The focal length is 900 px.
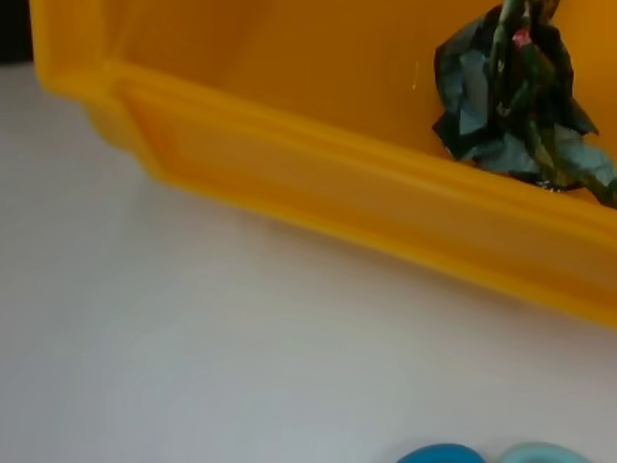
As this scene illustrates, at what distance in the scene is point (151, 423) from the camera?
8.08 inches

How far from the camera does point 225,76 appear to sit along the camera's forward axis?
0.231 metres

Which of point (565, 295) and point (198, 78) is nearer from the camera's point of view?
point (565, 295)

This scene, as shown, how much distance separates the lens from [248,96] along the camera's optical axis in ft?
0.758

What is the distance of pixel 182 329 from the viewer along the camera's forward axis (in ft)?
0.701

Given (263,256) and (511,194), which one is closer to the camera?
(511,194)

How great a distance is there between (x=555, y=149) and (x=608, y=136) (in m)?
0.038

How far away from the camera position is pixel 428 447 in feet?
0.652

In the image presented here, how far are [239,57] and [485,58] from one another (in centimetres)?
6.5

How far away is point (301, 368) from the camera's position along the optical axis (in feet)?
0.685

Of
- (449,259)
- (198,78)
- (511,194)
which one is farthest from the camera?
(198,78)

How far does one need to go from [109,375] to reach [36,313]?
0.025m

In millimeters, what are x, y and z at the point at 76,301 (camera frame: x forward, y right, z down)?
(217, -56, 17)

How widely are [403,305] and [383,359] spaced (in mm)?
14

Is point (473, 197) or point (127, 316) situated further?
point (127, 316)

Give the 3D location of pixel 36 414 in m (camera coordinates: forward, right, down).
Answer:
(0.207, -0.063, 0.042)

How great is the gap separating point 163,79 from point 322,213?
43 mm

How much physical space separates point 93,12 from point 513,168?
9.9 centimetres

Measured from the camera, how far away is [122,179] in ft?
0.753

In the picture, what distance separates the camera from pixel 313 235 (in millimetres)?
222

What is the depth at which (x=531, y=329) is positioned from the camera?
21.0 centimetres

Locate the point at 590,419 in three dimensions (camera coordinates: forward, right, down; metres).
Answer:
(0.202, 0.063, 0.042)

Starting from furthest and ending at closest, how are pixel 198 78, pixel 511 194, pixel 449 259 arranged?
pixel 198 78 → pixel 449 259 → pixel 511 194
